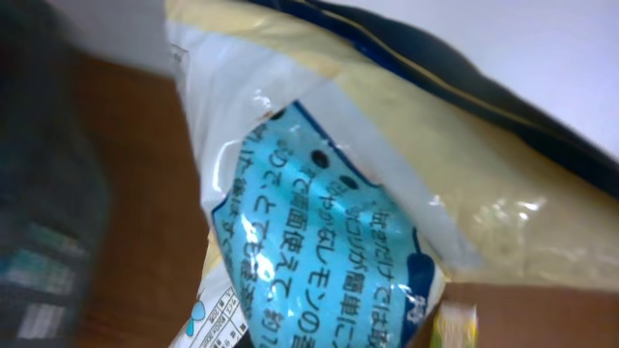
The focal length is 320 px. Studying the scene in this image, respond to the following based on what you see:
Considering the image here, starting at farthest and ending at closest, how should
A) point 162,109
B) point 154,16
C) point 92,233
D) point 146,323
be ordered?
point 162,109 → point 154,16 → point 92,233 → point 146,323

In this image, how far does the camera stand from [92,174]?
461mm

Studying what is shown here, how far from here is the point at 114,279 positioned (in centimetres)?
41.0

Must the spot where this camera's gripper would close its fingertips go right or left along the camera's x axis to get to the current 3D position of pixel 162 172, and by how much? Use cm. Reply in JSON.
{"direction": "left", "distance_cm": 23.1}

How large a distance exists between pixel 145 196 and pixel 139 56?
0.896 ft

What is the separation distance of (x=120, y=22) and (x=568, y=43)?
0.659 meters

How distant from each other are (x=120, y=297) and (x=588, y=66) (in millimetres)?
702

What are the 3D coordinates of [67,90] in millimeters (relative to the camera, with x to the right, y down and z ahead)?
(-400, -139, 510)

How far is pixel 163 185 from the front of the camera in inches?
18.84

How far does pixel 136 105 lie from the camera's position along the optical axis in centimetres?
52.6

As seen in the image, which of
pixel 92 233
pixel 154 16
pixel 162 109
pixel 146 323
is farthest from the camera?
pixel 162 109

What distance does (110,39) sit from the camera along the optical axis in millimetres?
539

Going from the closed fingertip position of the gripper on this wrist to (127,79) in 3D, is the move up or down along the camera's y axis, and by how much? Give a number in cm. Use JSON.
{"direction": "up", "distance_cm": 20.0}

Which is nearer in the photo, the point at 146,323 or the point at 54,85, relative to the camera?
the point at 146,323

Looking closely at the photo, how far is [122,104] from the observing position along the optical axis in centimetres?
52.1

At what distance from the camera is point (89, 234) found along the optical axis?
0.425 m

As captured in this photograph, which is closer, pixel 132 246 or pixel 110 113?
pixel 132 246

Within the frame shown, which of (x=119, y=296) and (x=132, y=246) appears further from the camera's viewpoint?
(x=132, y=246)

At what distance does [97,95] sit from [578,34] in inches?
27.88

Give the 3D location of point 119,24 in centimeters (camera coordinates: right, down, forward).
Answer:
(-31.5, -24.7, 51.0)

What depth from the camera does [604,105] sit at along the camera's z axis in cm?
47.5

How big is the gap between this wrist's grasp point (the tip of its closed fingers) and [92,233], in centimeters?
44.9

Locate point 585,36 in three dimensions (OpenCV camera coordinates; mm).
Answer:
(348, -176, 394)

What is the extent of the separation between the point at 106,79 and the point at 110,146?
0.442ft

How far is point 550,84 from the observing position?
46.3 centimetres

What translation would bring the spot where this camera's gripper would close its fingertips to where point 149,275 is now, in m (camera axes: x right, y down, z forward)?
(-0.217, 0.103, 0.326)

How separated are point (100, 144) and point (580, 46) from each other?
696 millimetres
